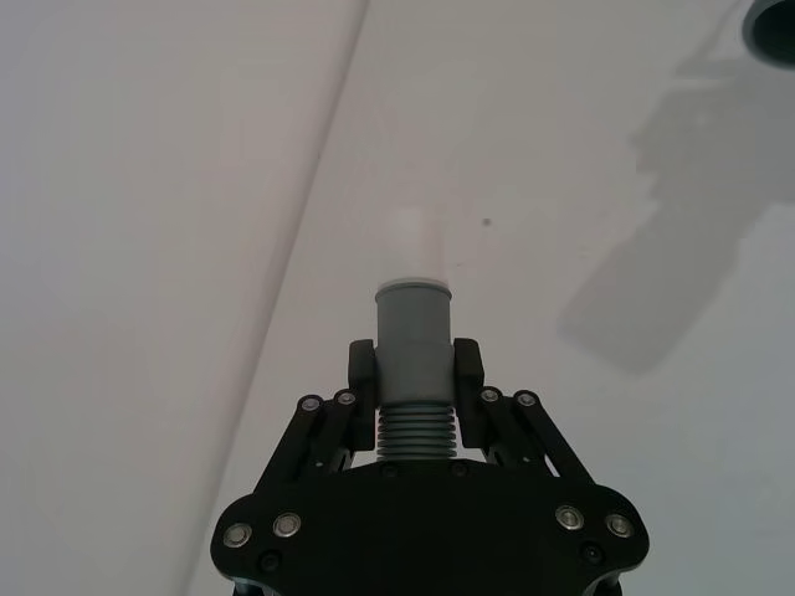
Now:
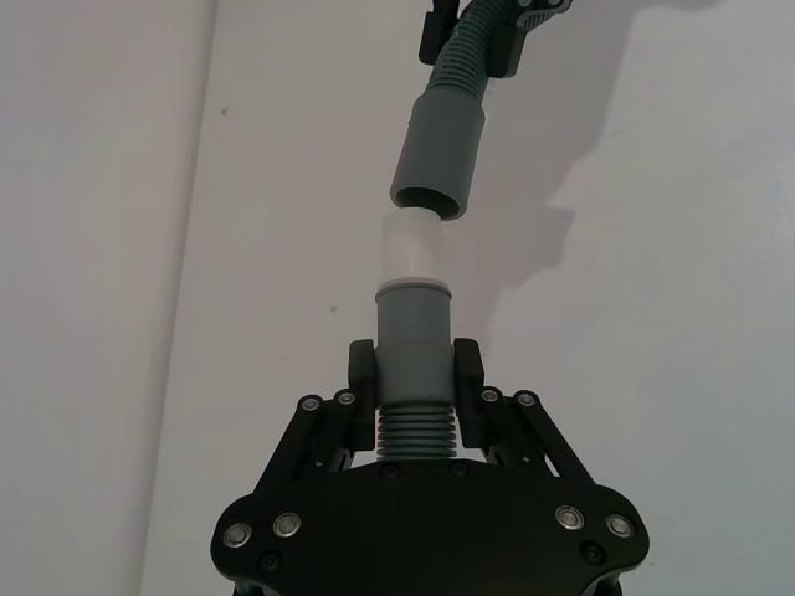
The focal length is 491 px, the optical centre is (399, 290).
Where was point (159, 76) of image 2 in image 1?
out of view
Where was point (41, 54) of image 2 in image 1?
out of view
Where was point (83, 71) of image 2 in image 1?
out of view
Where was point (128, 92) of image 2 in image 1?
out of view
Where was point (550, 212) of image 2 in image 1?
out of view
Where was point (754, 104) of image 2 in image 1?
out of view
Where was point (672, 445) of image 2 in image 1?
out of view
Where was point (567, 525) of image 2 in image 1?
on the gripper
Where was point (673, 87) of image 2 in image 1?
out of view
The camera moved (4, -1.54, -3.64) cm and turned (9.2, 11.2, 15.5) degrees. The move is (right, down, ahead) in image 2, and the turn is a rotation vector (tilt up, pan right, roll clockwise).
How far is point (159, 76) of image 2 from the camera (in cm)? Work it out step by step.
In image 1: out of view, so can't triangulate
Depth ≈ 44.4 cm
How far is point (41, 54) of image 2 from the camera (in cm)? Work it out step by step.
In image 1: out of view, so can't triangulate
Depth ≈ 38.5 cm
